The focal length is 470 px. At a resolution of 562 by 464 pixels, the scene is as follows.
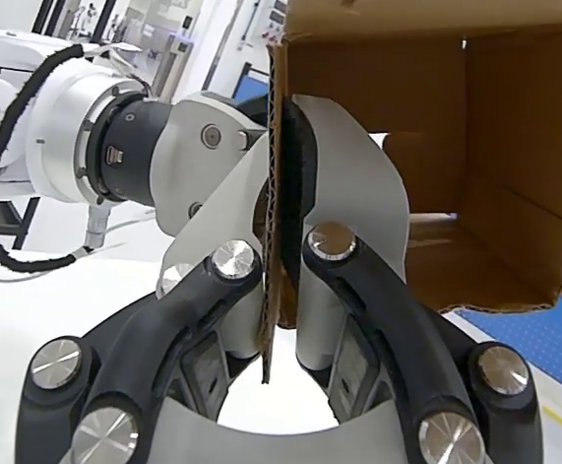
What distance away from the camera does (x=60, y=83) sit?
9.76 inches

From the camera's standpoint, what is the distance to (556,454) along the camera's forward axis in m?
2.15

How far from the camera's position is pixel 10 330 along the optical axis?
44.0cm

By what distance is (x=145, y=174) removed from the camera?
0.25 m
